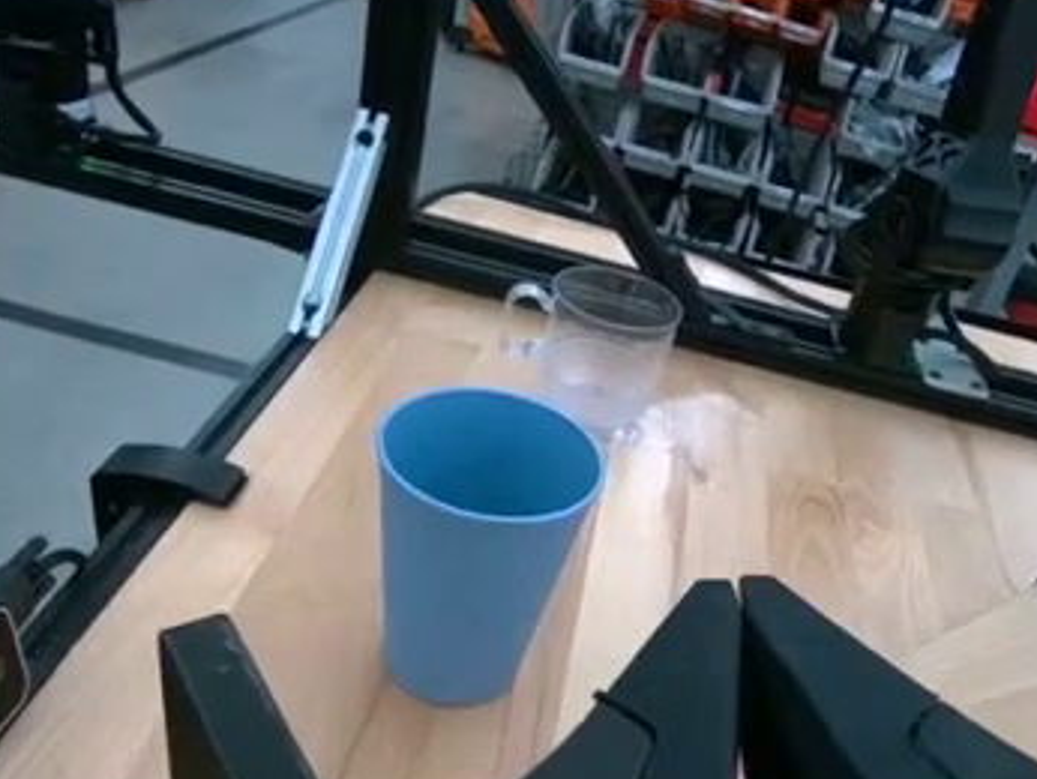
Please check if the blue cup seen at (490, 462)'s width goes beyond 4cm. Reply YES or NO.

YES.

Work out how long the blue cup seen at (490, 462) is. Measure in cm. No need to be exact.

Around 12cm, longest side.

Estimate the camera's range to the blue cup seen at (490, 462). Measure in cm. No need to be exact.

39cm, roughly.

